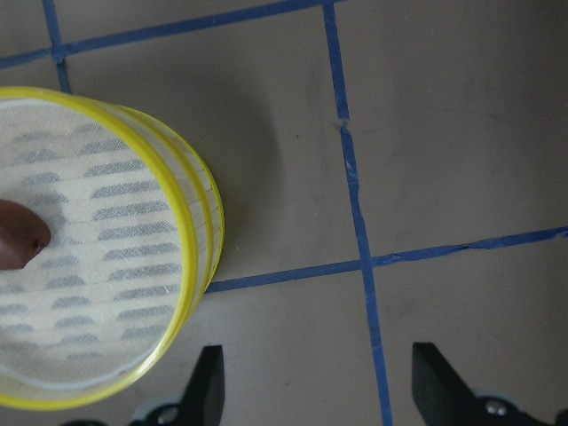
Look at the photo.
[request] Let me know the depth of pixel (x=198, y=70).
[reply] About 14.4 in from the camera.
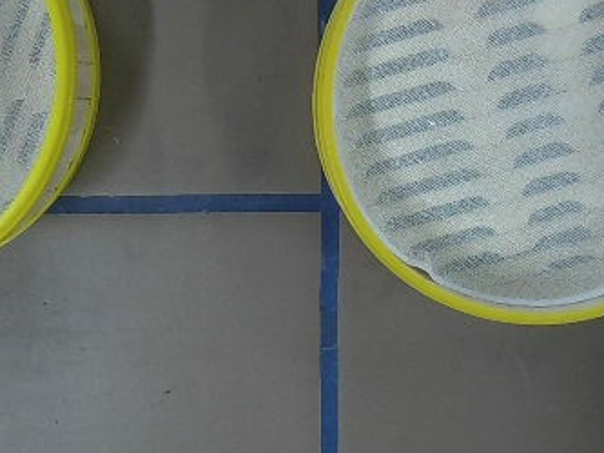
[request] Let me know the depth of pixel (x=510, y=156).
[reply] About 17.3 in from the camera.
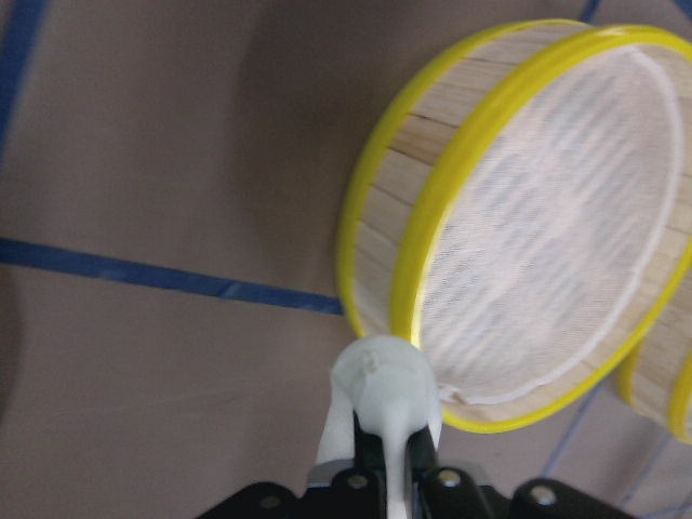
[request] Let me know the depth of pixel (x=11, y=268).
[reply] About 7.6 in from the camera.
